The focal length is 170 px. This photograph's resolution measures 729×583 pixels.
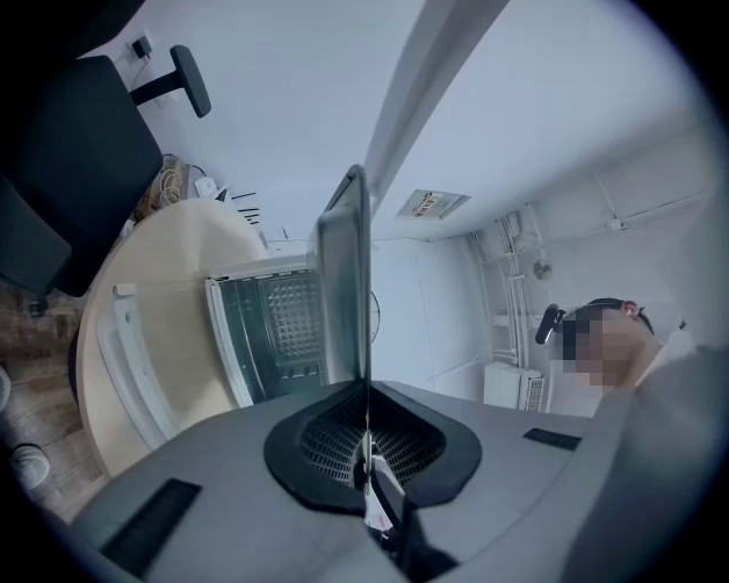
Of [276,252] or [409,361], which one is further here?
[409,361]

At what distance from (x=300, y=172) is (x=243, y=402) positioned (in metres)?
1.243

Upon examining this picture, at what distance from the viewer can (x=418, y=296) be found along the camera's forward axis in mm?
2056

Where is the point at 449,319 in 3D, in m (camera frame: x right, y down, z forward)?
(1.099, 0.369, 2.106)

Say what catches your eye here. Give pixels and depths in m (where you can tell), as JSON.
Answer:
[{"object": "tray", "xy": [345, 274]}, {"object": "oven", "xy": [269, 332], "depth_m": 0.519}]

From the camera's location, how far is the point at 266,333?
50.9cm

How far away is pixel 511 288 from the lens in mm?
1767

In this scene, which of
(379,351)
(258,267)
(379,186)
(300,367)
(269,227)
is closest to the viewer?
(258,267)

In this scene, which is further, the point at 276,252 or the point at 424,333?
the point at 424,333

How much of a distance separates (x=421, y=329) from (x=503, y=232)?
5.123ft

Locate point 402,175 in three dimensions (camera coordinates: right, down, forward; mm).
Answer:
(234, -728, 969)

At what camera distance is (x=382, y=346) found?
74.98 inches

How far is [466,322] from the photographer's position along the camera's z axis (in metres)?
2.138

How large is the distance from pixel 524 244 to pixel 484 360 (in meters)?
1.646

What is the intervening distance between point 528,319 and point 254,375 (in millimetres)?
2536

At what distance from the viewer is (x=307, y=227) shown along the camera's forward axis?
1725 millimetres

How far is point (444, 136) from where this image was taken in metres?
0.658

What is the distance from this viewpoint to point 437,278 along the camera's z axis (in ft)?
6.988
